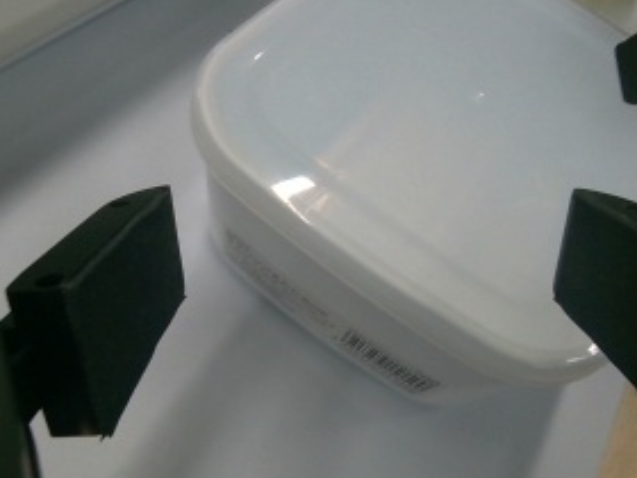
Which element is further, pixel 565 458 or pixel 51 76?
pixel 51 76

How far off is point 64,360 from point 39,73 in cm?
15.0

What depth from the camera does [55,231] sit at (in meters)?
0.16

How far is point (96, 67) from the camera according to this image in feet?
0.62

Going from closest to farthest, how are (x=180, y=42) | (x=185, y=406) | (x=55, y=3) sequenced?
(x=185, y=406) → (x=55, y=3) → (x=180, y=42)

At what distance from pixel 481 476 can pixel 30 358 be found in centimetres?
12.7

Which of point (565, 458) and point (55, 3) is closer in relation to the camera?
point (565, 458)

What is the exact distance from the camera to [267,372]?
0.483 ft

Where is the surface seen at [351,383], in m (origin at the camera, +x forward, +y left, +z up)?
(0.150, -0.010, -0.044)

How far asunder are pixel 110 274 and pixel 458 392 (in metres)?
0.10

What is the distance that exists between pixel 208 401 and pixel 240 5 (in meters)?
0.17

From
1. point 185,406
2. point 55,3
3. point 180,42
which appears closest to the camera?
point 185,406

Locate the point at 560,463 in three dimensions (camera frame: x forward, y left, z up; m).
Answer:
(0.150, -0.075, -0.069)

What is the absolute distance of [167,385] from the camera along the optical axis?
141mm

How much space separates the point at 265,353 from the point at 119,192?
0.238 feet

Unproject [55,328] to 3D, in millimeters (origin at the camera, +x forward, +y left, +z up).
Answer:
(69, 36, -12)

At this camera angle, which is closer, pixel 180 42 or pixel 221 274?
pixel 221 274

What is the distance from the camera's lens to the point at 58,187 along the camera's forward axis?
16.2cm

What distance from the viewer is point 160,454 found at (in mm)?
133

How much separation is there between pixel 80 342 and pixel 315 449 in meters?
0.09

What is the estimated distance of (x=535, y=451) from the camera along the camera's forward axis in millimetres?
150

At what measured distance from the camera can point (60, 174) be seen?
0.541ft

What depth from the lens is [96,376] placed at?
0.238 feet
